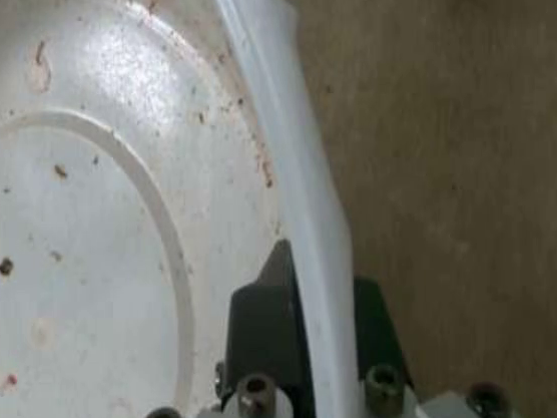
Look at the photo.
Question: please estimate depth for pixel x=489, y=225
[1] 35.1 centimetres [2] 67.4 centimetres
Answer: 2

Question: What's the range from the camera to pixel x=137, y=21?
[1] 38.3 centimetres [2] 25.4 centimetres [3] 16.9 centimetres [4] 57.6 centimetres
Answer: 3

Question: Depth check: which is nearer the camera, pixel x=25, y=52 or pixel x=395, y=250?
[1] pixel x=395, y=250 [2] pixel x=25, y=52
Answer: 2

